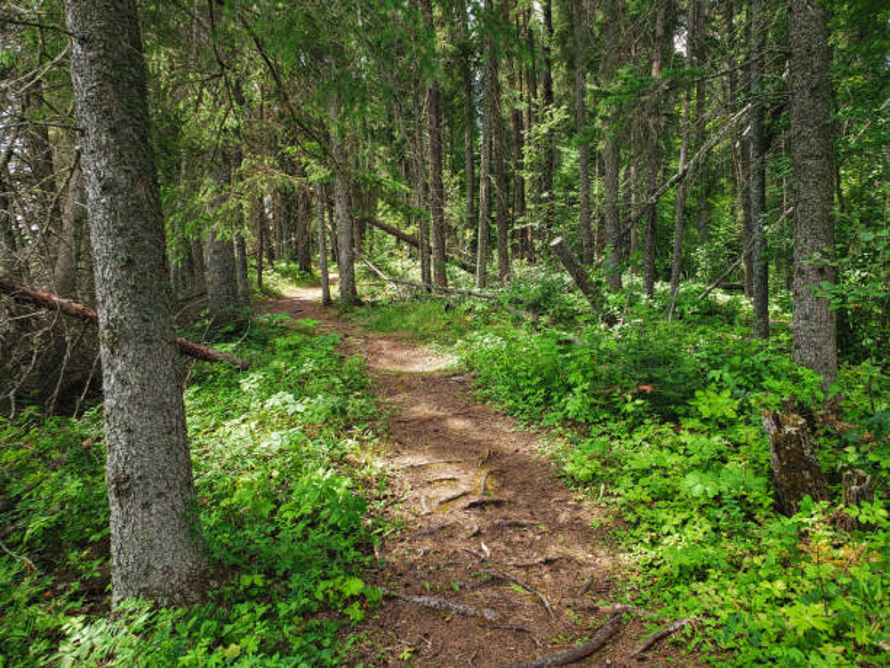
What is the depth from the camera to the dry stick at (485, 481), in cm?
475.0
